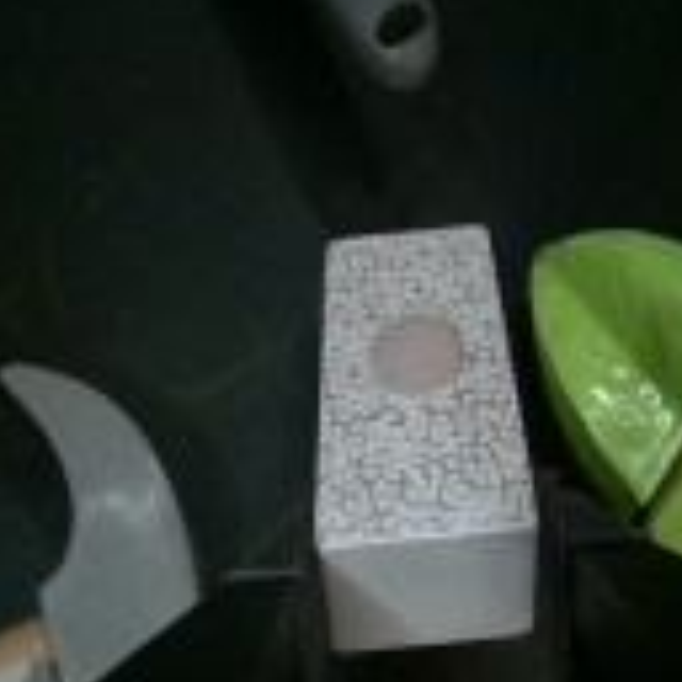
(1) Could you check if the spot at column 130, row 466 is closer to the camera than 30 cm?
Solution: Yes.
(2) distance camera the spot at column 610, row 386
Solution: Somewhere near 17.4 cm.
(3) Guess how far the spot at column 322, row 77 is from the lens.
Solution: 22.4 cm from the camera.
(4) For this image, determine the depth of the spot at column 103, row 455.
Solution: Close to 17.2 cm.
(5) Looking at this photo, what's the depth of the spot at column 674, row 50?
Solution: Depth: 23.1 cm.
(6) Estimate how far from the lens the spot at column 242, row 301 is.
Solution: That's 20.6 cm.
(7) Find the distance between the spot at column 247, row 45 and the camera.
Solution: About 22.6 cm.
